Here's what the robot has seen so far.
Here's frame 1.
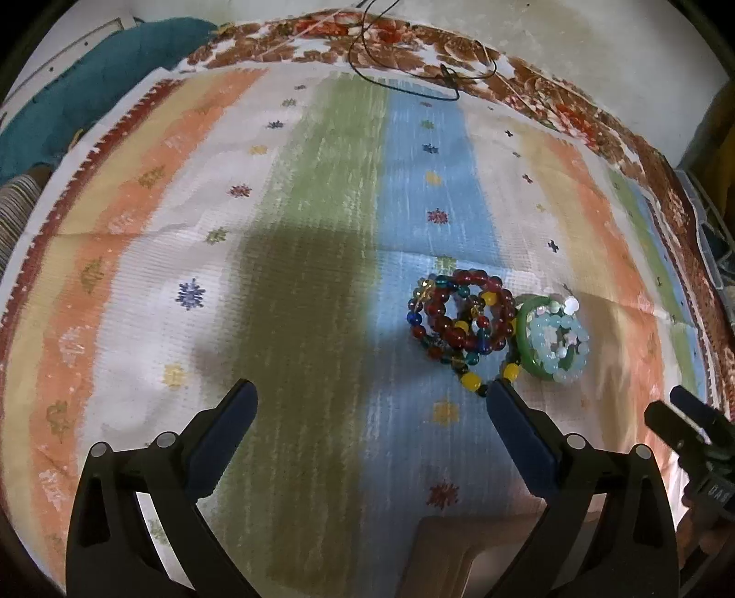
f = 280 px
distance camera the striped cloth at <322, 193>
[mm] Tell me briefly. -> Somewhere near 241mm.
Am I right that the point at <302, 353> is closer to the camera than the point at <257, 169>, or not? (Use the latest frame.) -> Yes.
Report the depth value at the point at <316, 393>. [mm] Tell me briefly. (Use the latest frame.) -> Approximately 169mm.
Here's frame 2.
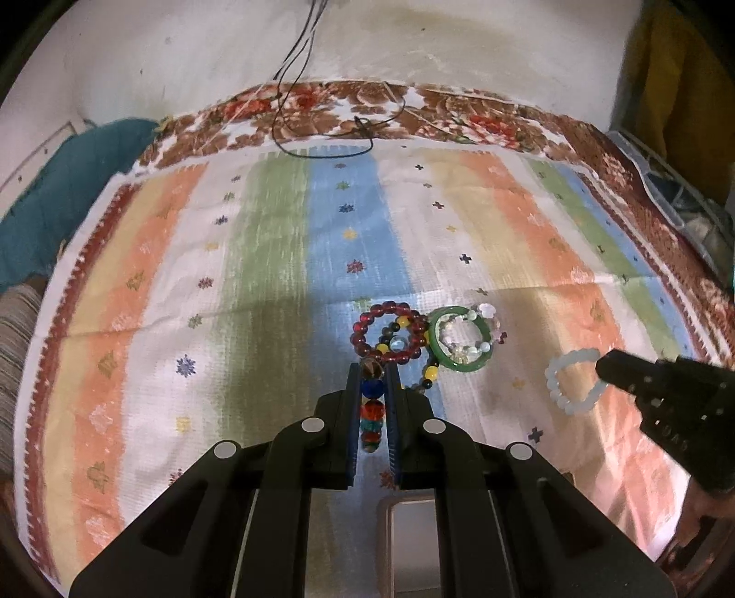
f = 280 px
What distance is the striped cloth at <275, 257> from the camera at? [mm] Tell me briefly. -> 335mm or so.
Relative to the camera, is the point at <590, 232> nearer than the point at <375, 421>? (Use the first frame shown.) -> No.
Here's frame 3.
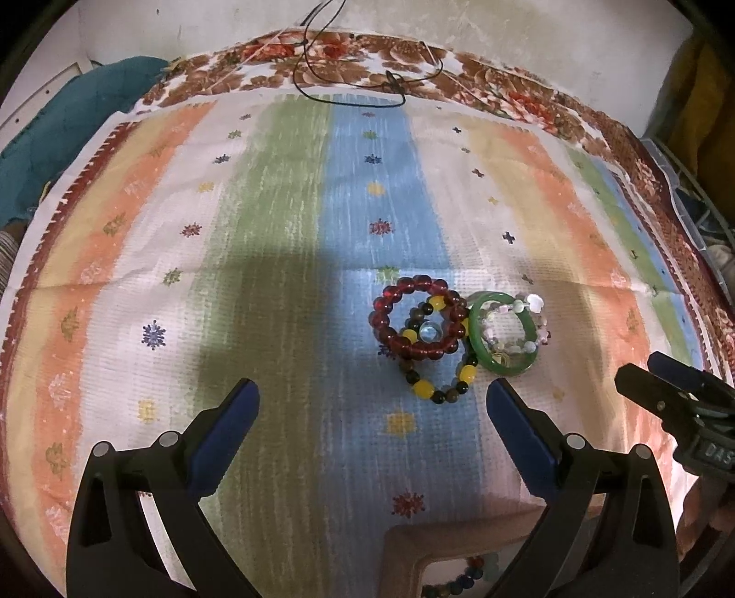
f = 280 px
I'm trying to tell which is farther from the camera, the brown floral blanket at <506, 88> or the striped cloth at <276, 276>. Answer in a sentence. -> The brown floral blanket is deeper.
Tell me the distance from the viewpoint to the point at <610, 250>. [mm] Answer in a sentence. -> It's roughly 319mm from the lens.
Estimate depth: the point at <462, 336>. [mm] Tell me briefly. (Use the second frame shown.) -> Maybe 284mm.
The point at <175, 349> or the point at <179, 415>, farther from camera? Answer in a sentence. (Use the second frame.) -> The point at <175, 349> is deeper.
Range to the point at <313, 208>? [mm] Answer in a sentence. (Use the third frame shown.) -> Its depth is about 262mm.
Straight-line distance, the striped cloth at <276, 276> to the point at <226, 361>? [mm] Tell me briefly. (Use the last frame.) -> Around 79mm, point to point.
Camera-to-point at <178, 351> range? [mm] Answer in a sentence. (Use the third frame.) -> It's 174mm away.
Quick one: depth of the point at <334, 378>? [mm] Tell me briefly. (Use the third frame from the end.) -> Maybe 176mm.
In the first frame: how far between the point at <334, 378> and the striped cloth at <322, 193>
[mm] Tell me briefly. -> Approximately 163mm.
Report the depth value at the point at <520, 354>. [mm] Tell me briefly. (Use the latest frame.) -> Estimated at 213mm.
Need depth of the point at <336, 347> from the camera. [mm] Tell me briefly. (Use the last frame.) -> Maybe 200mm.
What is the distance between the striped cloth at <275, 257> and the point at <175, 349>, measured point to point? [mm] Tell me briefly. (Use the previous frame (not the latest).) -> Roughly 166mm in a straight line.
